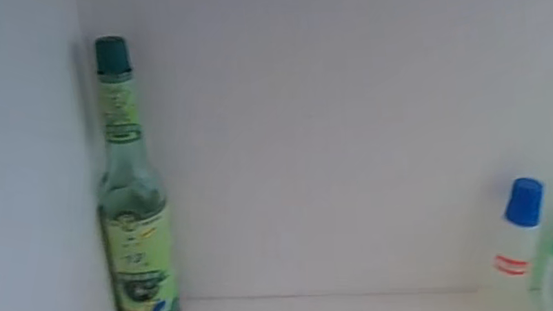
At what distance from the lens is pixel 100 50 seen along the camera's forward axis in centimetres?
33.6

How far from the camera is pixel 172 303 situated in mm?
418

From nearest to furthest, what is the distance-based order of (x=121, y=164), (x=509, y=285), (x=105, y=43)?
(x=105, y=43) < (x=121, y=164) < (x=509, y=285)

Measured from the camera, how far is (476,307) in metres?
0.451

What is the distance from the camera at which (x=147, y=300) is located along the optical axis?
1.308ft

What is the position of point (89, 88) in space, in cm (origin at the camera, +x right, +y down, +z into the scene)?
(-13.7, -4.9, 36.7)

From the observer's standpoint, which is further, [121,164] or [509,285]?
[509,285]

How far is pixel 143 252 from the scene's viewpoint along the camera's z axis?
38.4cm

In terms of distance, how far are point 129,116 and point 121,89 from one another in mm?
19

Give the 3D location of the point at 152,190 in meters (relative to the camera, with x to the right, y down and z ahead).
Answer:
(-0.093, 0.026, 0.378)

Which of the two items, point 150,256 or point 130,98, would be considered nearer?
point 130,98

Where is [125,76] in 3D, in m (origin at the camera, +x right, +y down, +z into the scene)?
(-0.104, -0.054, 0.347)

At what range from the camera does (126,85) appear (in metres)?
0.347

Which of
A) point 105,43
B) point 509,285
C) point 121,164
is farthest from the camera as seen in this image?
point 509,285

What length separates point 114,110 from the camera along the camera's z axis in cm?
34.5

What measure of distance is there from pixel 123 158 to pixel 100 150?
0.026 metres

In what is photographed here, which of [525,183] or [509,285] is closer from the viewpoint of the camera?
[525,183]

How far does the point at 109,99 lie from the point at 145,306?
168 mm

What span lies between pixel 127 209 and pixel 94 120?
71 mm

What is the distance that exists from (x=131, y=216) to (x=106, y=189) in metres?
0.028

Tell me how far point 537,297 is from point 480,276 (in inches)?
1.84

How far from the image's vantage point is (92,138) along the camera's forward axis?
0.377 m

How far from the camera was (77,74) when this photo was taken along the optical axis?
35.6cm
